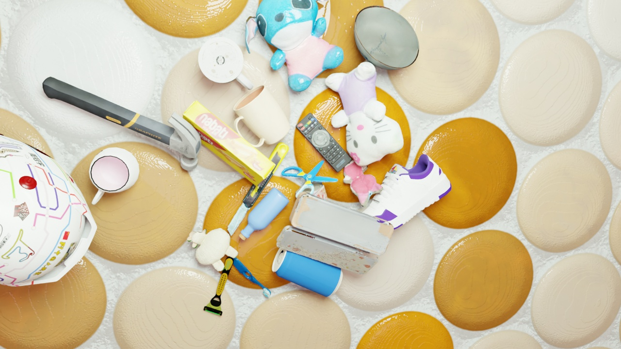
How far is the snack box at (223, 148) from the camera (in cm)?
89.5
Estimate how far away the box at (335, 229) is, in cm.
93.2
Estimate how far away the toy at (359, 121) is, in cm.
94.5
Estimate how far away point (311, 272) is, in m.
0.959
